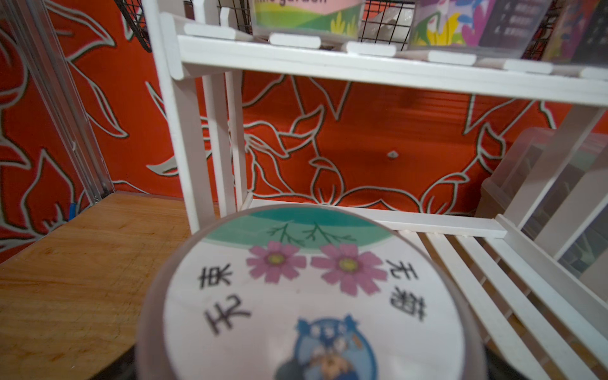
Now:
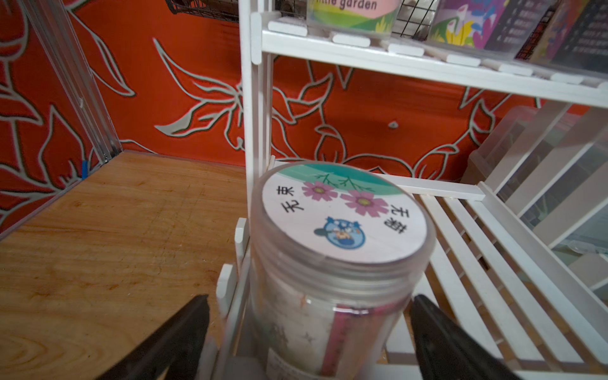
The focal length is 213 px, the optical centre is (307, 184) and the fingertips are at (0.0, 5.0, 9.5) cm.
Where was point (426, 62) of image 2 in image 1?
[401, 63]
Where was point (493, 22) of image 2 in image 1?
[486, 11]
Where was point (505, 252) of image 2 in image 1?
[544, 307]
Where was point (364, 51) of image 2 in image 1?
[315, 53]
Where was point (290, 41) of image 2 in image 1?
[215, 47]
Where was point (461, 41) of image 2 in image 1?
[448, 39]
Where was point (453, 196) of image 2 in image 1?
[467, 233]
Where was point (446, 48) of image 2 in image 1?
[429, 49]
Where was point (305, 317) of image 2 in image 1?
out of view
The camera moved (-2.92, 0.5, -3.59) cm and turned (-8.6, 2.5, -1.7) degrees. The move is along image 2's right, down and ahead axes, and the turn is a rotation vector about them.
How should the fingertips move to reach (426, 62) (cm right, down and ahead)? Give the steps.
In image 1: (401, 63)
Lens distortion: small
With the camera's turn undone = (401, 63) rotated by (8.6, -2.5, 1.7) degrees = (403, 23)
Shift in y = 23 − 62 = -39 px
Pixels from centre = 23 − 184 = -161 px
Depth = (focal length × move down − pixels from centre × move ahead) ÷ shift = (213 × 0.5 − (-161) × (-3.59)) ÷ (-39) = (106.5 − 577.99) ÷ (-39) = -471.49 ÷ (-39) = 12.1 cm
Right of the camera ≈ 6.8 cm
Down from the camera ≈ -6.5 cm
Offset = (right, down, depth) − fingertips = (6.8, -6.5, 12.1) − (0.0, 5.0, 9.5) = (6.8, -11.5, 2.6) cm
Between the fingers? no
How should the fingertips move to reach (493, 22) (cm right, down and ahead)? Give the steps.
In image 1: (486, 11)
Lens distortion: small
With the camera's turn undone = (486, 11) rotated by (8.6, -2.5, 1.7) degrees = (501, -35)
Shift in y = -35 − 22 = -57 px
Pixels from centre = -35 − 184 = -219 px
Depth = (focal length × move down − pixels from centre × move ahead) ÷ shift = (213 × 0.5 − (-219) × (-3.59)) ÷ (-57) = (106.5 − 786.21) ÷ (-57) = -679.71 ÷ (-57) = 11.9 cm
Right of the camera ≈ 10.4 cm
Down from the camera ≈ -8.4 cm
Offset = (right, down, depth) − fingertips = (10.4, -8.4, 11.9) − (0.0, 5.0, 9.5) = (10.4, -13.4, 2.4) cm
Between the fingers? no
